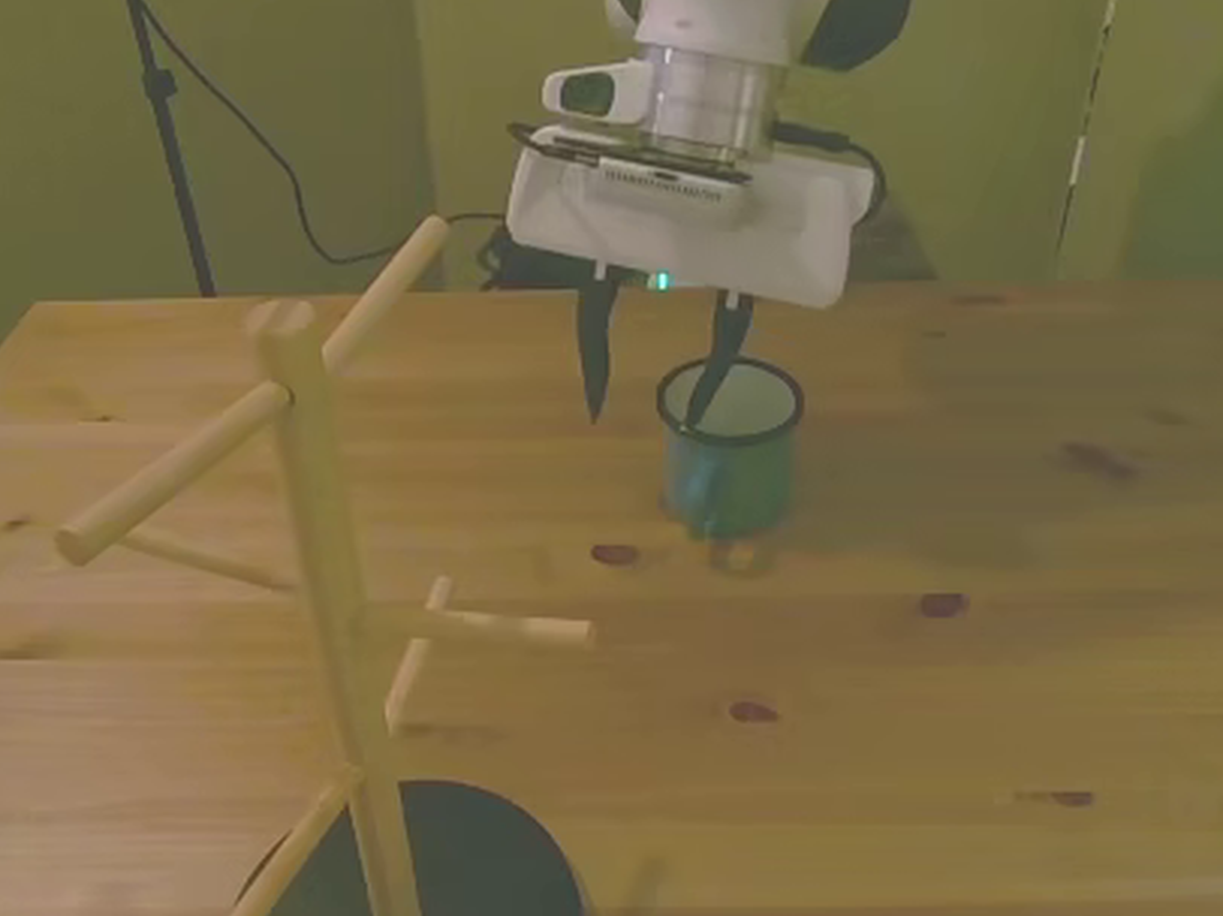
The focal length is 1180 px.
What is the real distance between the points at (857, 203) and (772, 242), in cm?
5.1
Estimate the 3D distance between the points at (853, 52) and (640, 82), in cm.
16.0
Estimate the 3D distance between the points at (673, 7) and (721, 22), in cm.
2.8
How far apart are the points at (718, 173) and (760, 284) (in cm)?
6.7
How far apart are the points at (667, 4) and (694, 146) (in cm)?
7.5
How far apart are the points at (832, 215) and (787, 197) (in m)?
0.03
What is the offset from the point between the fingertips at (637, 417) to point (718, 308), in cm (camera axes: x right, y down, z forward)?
4.4, -6.4, -4.2
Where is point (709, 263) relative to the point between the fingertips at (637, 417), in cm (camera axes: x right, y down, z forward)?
3.7, -8.9, -5.5
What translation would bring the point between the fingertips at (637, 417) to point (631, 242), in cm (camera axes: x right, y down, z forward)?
-0.6, -10.2, -4.4
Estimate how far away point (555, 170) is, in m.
0.68
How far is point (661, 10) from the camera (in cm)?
63.1
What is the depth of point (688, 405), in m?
0.70
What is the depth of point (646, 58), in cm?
63.6
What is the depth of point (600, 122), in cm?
66.8
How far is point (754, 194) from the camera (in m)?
0.66
